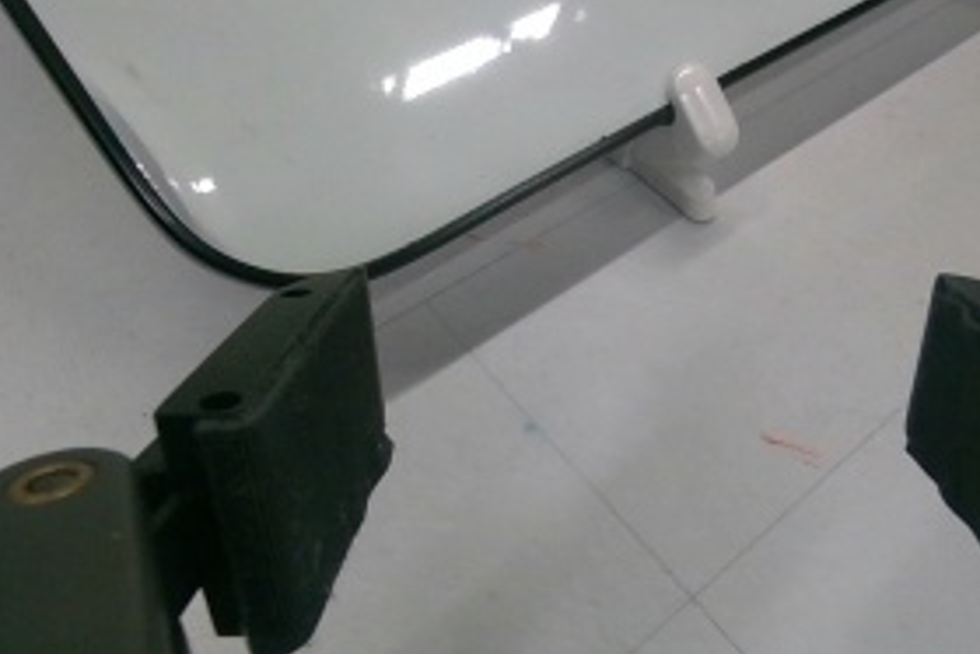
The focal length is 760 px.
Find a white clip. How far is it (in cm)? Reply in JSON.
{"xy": [670, 155], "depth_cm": 19.3}
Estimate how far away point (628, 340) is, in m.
0.182
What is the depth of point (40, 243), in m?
0.182
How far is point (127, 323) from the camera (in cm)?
17.3
